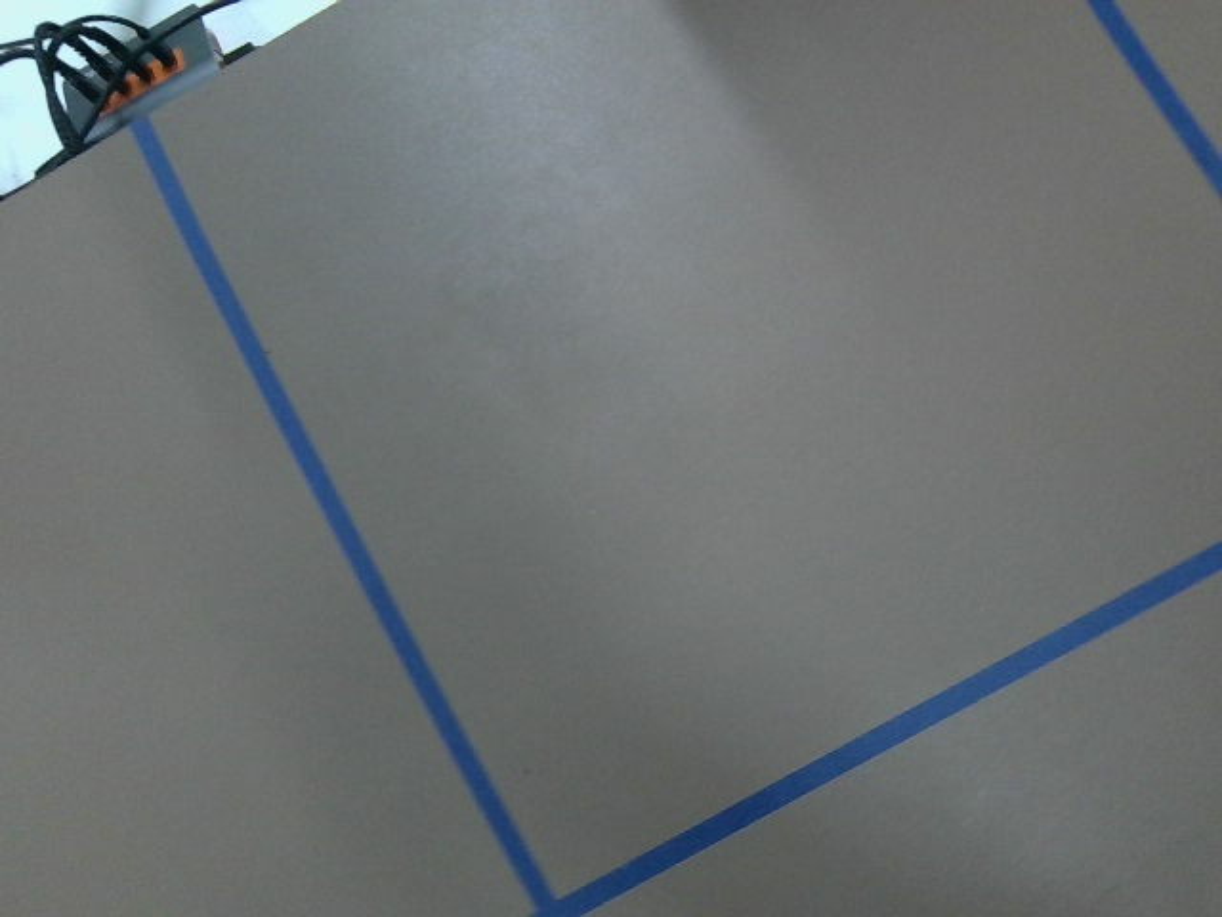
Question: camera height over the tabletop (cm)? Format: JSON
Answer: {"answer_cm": 37.6}

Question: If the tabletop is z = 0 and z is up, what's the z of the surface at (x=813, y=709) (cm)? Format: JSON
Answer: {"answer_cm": 0.0}

